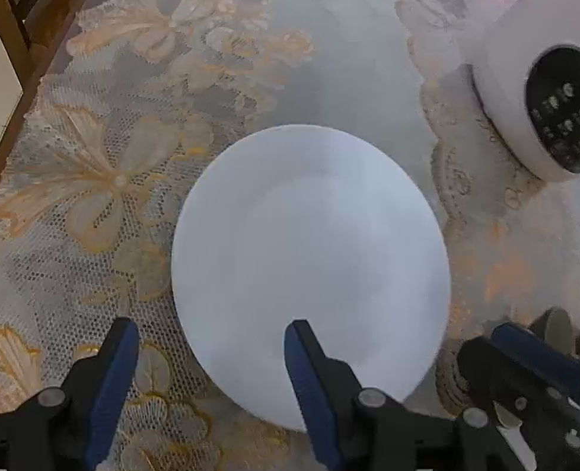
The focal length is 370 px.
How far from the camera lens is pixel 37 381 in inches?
4.63

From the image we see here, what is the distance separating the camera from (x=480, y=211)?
242 mm

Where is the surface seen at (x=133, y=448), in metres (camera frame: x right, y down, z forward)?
(-0.062, 0.092, 0.125)

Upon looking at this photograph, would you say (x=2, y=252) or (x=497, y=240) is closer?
(x=2, y=252)

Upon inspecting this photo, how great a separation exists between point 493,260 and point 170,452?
0.765ft

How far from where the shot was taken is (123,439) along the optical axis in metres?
0.125

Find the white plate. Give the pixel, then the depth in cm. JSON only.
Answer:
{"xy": [311, 268], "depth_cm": 17.9}

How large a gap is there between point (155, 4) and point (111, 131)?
0.111 meters

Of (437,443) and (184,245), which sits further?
(184,245)

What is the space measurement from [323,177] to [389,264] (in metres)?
0.059

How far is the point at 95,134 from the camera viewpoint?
159mm

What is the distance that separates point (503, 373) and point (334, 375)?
79 millimetres

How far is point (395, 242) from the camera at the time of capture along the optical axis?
197 millimetres

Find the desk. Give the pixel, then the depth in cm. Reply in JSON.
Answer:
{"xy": [225, 25], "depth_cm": 21.1}

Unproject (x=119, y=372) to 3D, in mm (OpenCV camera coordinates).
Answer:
(-47, 40, 90)

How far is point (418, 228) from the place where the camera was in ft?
0.647

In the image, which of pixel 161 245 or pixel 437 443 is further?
pixel 161 245

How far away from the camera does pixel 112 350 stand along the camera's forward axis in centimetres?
9.1

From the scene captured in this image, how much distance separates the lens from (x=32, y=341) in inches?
4.79
